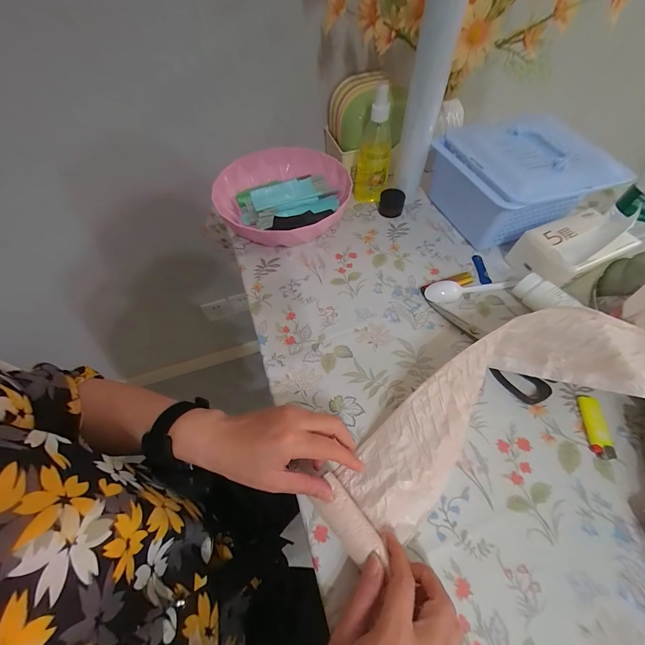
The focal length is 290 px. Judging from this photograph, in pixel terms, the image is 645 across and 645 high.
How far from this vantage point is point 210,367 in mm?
1182

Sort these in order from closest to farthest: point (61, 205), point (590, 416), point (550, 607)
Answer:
point (550, 607) < point (590, 416) < point (61, 205)

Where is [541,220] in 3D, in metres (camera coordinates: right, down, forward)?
(0.343, -0.160, 0.454)

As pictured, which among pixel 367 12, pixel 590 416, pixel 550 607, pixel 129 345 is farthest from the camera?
pixel 129 345

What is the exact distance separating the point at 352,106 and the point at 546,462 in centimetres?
59.4

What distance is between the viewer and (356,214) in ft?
1.786

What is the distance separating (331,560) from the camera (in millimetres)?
277

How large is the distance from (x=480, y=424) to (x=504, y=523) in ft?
0.312

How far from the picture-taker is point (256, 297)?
17.72 inches

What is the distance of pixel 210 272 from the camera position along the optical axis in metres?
0.798

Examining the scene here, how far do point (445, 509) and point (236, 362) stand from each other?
101.2cm

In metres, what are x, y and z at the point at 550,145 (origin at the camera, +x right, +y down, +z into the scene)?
(0.343, -0.266, 0.435)

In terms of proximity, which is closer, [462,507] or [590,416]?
[462,507]

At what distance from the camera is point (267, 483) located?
0.884 ft

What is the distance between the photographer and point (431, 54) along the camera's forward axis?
14.43 inches

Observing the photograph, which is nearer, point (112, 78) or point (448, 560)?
point (448, 560)

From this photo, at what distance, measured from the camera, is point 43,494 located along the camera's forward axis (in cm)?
19.3

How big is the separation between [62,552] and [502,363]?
0.438 meters

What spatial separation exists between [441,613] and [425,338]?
0.897 feet

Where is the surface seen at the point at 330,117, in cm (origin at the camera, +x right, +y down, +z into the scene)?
(1.5, -39.4, 55.7)

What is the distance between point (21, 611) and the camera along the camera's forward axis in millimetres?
162

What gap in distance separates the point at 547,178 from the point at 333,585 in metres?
0.549

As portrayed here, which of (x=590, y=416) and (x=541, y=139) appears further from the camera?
(x=541, y=139)
